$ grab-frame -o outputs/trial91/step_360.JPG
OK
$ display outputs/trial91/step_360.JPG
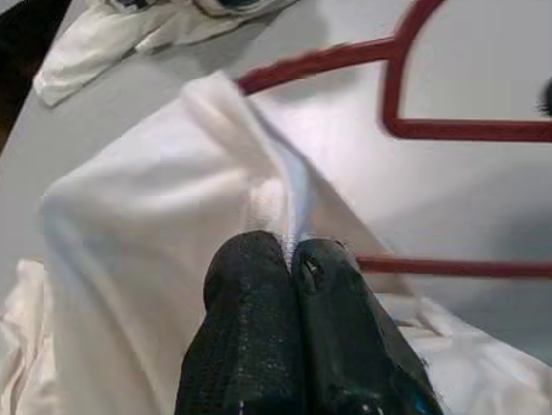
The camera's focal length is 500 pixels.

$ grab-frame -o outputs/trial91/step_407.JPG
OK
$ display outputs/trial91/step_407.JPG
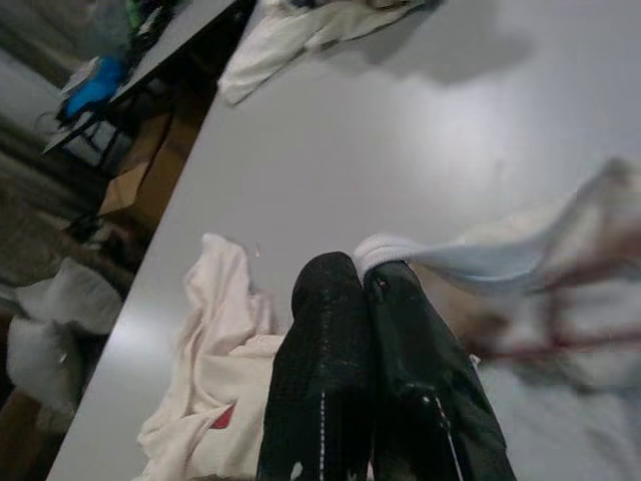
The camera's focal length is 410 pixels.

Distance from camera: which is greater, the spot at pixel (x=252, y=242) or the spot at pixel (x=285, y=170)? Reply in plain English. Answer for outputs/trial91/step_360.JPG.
Between the spot at pixel (x=252, y=242) and the spot at pixel (x=285, y=170), the object deeper in the scene is the spot at pixel (x=285, y=170).
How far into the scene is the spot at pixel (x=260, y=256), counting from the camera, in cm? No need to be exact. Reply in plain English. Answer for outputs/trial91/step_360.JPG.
The estimated depth of the spot at pixel (x=260, y=256) from the camera is 8 centimetres.
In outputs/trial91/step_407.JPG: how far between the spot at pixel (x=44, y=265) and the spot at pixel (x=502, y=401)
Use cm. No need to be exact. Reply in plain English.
The straight-line distance between the spot at pixel (x=44, y=265) and the spot at pixel (x=502, y=401) is 123 centimetres.
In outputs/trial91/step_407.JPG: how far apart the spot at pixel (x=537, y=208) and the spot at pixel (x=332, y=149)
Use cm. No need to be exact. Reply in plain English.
The estimated distance from the spot at pixel (x=332, y=149) to the spot at pixel (x=537, y=208) is 22 centimetres.
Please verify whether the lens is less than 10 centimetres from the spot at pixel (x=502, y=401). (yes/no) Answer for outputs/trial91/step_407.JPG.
no
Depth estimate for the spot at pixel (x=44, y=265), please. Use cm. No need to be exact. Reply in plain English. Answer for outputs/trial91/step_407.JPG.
Along the camera's viewing axis, the spot at pixel (x=44, y=265) is 110 centimetres out.
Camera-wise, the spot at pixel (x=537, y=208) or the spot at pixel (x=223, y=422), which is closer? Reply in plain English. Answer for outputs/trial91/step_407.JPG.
Of the two, the spot at pixel (x=537, y=208) and the spot at pixel (x=223, y=422), the one nearest the camera is the spot at pixel (x=537, y=208).
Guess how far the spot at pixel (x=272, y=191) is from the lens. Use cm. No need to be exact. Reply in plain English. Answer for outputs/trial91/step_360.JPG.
The scene depth at the spot at pixel (x=272, y=191) is 11 centimetres.
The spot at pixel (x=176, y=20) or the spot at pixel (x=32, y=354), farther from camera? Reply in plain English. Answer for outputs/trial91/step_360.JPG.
Measured from the camera, the farther of the spot at pixel (x=176, y=20) and the spot at pixel (x=32, y=354) is the spot at pixel (x=176, y=20).
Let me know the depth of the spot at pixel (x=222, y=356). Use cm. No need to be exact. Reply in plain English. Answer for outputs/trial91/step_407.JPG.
The spot at pixel (x=222, y=356) appears at a camera distance of 33 centimetres.
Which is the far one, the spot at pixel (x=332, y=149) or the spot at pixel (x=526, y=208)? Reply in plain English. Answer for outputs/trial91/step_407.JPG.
Ranking the spot at pixel (x=332, y=149) and the spot at pixel (x=526, y=208) by depth, the farther comes out as the spot at pixel (x=332, y=149).
